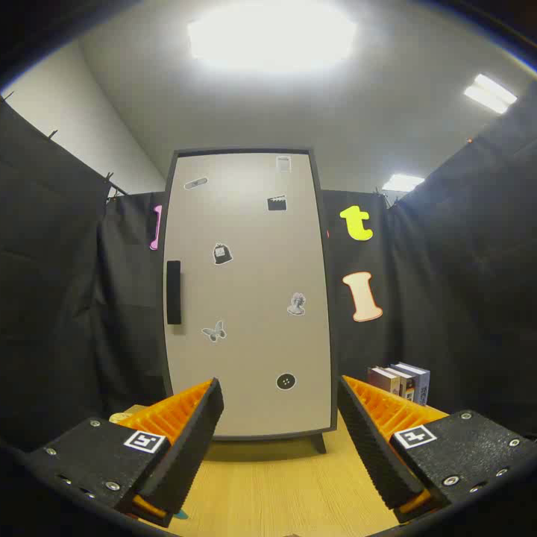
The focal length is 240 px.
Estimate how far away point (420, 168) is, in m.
2.553
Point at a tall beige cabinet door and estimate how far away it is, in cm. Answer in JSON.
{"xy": [249, 291], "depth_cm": 49.7}
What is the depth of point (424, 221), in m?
1.276
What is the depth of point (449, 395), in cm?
88.5
